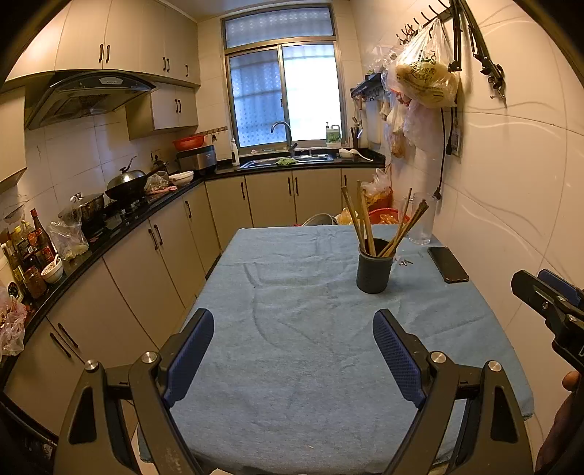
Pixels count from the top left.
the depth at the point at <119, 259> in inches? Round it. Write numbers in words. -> Thirty-two inches.
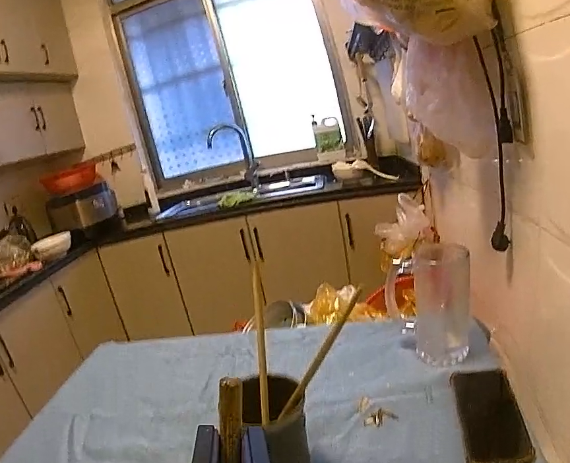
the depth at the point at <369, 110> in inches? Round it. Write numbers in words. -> Seventy-one inches.
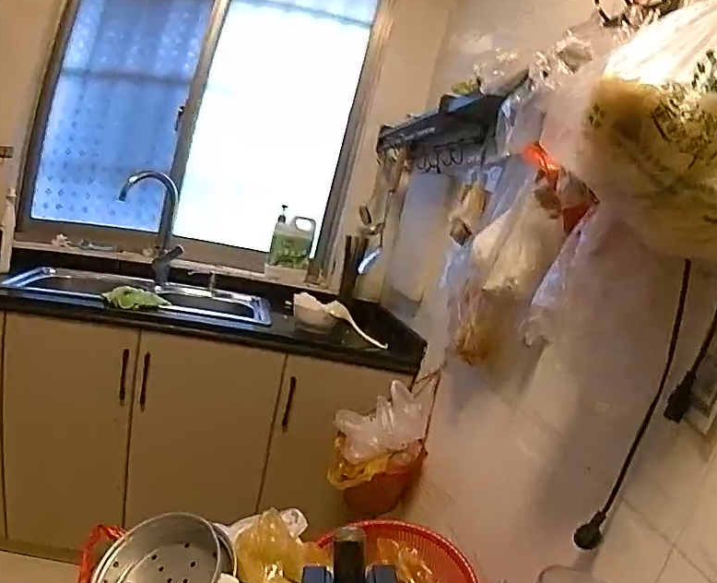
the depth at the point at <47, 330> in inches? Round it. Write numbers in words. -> Forty-nine inches.
